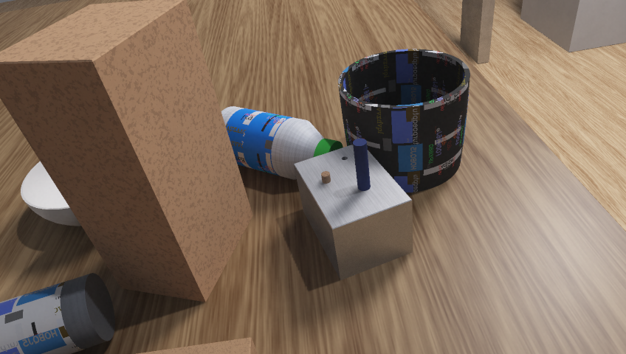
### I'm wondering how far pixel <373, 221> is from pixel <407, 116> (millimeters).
88 mm

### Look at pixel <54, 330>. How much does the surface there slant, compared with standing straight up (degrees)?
33 degrees

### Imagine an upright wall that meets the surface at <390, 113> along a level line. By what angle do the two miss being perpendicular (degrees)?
90 degrees

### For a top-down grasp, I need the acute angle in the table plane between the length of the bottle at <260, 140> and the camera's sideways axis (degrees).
31 degrees

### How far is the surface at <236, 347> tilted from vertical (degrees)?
90 degrees

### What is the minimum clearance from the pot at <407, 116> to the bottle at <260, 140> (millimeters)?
5 mm

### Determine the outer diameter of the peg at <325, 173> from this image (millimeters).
6 mm

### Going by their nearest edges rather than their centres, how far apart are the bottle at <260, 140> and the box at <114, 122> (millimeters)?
39 mm

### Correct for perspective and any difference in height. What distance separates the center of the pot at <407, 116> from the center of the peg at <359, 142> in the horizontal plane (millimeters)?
107 mm

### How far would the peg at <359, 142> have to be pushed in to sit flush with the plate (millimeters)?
38 mm

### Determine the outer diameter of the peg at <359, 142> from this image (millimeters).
9 mm

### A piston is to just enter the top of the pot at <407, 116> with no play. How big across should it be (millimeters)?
98 mm

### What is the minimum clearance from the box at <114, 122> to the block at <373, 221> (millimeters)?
44 mm

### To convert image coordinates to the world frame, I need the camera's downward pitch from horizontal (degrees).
37 degrees

